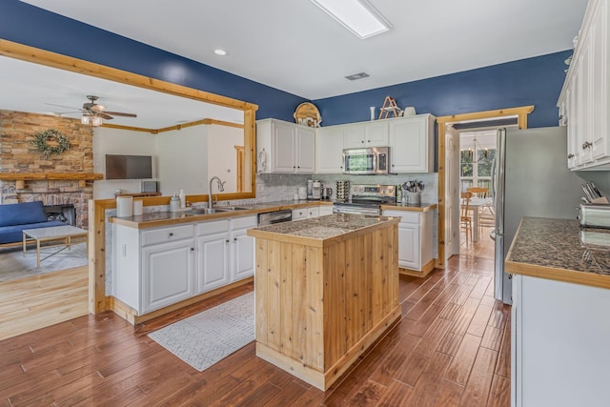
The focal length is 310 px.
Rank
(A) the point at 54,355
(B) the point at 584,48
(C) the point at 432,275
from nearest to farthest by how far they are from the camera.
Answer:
(B) the point at 584,48 → (A) the point at 54,355 → (C) the point at 432,275

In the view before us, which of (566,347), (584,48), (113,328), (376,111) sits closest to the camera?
(566,347)

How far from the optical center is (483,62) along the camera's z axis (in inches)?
154

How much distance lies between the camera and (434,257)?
4.52 m

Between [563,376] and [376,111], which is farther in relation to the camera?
[376,111]

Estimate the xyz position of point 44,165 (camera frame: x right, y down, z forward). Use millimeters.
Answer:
(-5455, -798, 6551)

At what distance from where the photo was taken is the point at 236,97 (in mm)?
4340

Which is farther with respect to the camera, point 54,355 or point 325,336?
point 54,355

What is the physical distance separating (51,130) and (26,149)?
0.60m

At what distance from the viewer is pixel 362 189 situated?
513 centimetres

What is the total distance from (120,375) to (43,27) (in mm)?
2849

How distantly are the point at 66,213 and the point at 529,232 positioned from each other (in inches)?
328

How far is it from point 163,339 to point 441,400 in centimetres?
206

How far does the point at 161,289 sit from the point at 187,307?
364 millimetres

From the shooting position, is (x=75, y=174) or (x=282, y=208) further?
(x=75, y=174)

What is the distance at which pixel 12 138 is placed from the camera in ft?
20.3

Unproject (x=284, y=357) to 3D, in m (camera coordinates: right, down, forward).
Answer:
(-0.14, 1.04, 2.12)

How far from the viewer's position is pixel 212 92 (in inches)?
157

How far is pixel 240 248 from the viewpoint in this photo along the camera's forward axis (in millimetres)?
3678

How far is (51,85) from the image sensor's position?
15.4 ft

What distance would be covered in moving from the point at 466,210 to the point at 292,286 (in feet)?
19.3

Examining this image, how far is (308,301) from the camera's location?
1978 millimetres

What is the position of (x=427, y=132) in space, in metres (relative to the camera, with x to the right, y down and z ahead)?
(1.68, -0.98, 4.29)
